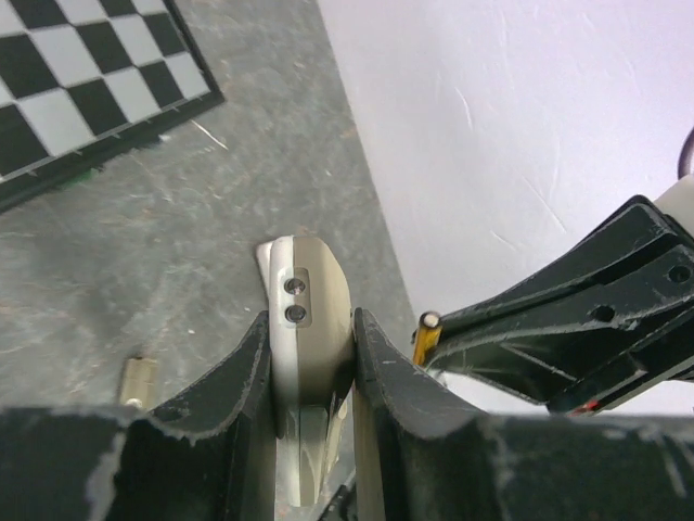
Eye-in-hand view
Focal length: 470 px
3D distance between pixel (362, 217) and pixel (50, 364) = 49.1 cm
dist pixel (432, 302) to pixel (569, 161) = 30.3 cm
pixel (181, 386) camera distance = 34.3 cm
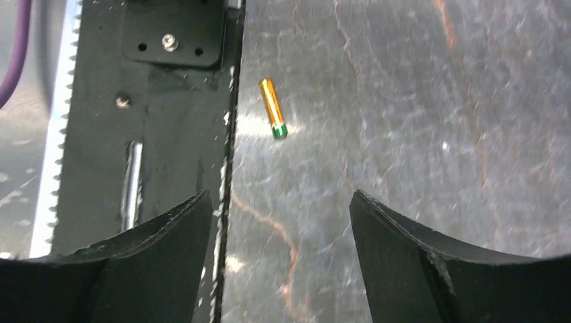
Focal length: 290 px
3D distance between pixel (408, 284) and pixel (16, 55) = 28.4 cm
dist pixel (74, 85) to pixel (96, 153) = 5.2 cm
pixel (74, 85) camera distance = 20.7 cm
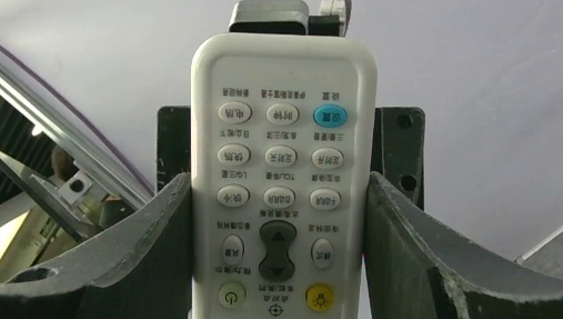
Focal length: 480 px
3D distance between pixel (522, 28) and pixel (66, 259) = 66.2 cm
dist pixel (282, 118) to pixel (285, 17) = 13.0 cm
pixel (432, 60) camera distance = 65.6 cm
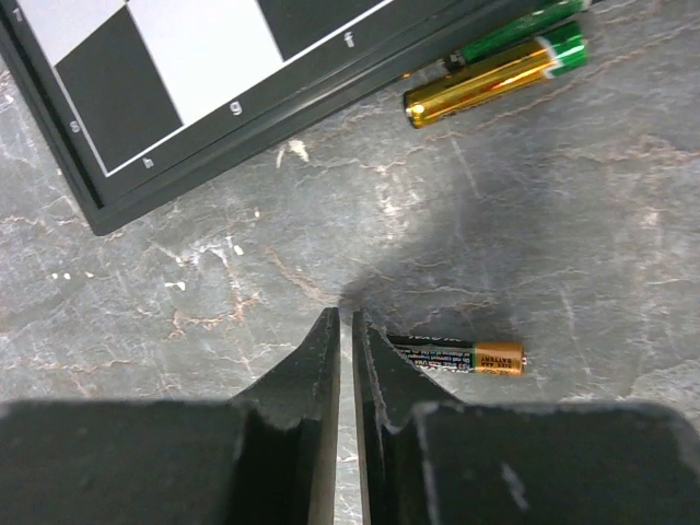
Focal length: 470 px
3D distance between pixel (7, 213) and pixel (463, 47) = 19.7 cm
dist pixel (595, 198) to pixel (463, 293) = 4.3 cm
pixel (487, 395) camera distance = 14.5 cm
